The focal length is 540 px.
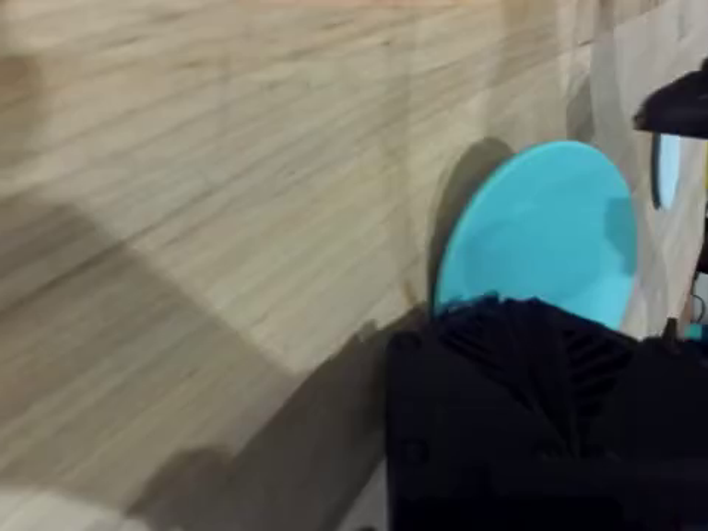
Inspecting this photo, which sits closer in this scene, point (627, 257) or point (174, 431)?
point (174, 431)

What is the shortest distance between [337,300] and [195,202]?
0.169 ft

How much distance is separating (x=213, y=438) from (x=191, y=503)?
1.4 centimetres

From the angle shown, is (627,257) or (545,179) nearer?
(545,179)

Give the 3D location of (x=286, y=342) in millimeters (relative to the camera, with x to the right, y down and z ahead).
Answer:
(-17, 19, 133)

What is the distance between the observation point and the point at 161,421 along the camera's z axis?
0.352 ft

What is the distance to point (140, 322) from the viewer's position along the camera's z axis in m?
0.103

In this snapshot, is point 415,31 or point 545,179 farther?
point 545,179

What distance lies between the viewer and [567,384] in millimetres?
149

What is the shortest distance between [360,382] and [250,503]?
0.046m

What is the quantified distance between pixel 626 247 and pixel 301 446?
0.507ft

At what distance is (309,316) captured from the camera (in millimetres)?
139

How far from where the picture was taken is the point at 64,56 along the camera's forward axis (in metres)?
0.088

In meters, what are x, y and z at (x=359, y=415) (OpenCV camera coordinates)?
(0.002, 0.045, 0.160)

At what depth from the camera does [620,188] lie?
20.6 cm

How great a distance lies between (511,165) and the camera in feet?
0.612

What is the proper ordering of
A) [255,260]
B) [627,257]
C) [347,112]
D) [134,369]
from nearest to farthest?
[134,369] → [255,260] → [347,112] → [627,257]

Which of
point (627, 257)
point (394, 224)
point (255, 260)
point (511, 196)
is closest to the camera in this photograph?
point (255, 260)

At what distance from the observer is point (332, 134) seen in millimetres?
140

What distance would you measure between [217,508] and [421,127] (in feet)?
0.408

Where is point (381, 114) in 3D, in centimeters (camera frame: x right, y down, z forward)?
(0.8, -4.4, 15.7)

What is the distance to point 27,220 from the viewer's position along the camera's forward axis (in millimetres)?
86

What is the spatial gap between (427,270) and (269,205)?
67 millimetres
